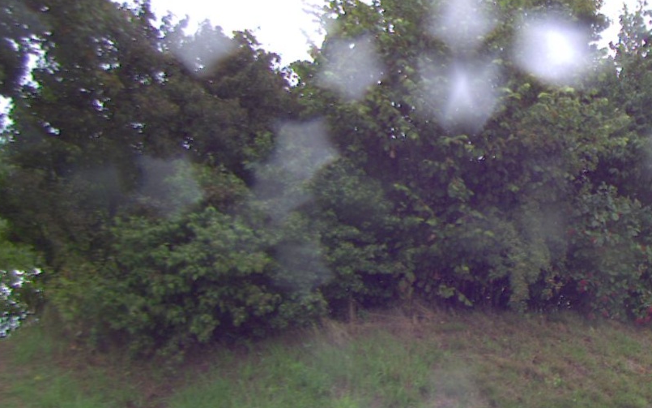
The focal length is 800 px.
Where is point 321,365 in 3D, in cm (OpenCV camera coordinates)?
(-4, 153, 793)

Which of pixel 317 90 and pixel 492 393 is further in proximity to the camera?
pixel 317 90

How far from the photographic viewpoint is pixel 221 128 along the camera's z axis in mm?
9121

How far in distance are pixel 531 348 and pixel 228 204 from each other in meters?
3.60

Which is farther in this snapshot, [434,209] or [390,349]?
[434,209]

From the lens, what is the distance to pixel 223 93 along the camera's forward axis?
9.13 metres

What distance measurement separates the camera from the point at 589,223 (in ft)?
30.9

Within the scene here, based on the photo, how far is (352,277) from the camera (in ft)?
28.7

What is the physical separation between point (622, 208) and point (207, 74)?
5.25 metres

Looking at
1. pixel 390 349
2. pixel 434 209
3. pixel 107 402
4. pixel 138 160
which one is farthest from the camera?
pixel 434 209

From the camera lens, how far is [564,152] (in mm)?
8851

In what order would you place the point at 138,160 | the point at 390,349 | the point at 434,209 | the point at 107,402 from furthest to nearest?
the point at 434,209 → the point at 138,160 → the point at 390,349 → the point at 107,402

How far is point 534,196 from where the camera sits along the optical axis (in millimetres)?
10380

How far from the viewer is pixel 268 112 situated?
9.67 m

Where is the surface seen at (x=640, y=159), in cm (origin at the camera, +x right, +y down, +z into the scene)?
(406, -59, 993)

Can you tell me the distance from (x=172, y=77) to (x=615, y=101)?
5.52 m

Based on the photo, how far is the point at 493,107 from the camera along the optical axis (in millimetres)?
8856

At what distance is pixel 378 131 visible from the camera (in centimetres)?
912

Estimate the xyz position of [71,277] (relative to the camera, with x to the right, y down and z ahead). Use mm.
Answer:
(-2419, 713, 8311)

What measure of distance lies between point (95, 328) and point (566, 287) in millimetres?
5766

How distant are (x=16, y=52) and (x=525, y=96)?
18.0 feet

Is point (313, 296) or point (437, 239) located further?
point (437, 239)

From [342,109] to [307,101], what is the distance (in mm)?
816
